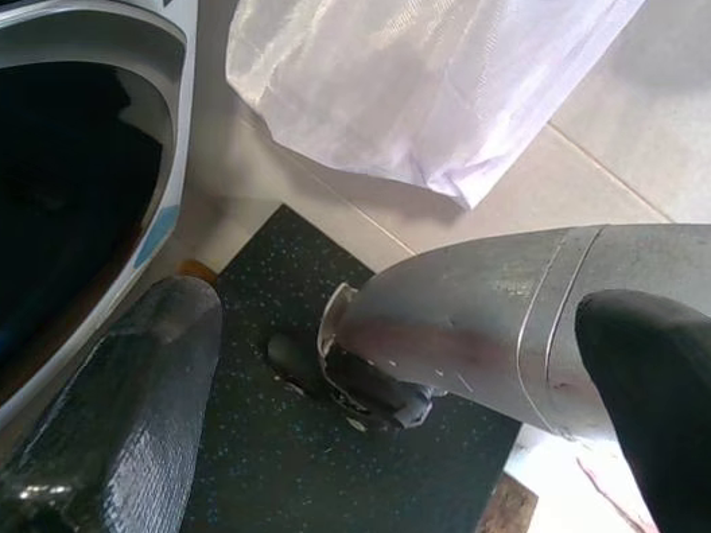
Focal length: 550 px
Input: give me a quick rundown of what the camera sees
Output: Two dark gripper fingers come in from the lower left and the right, over a dark speckled mat. A silvery, rounded metallic object with a black part at its end reaches in from the right above the mat. There's a whitish, translucent bag-like item at the top and a light-framed object with a dark glossy panel at the upper left.
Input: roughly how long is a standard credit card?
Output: About 8.6 cm
Input: Check the photo: how much farther is the surface at <384, 119> than the pale plastic bag @ <441, 42>? I need it in mm. Roughly is fine. Leave out the unit.
Output: 60
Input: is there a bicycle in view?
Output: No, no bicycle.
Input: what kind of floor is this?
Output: Pale tiles
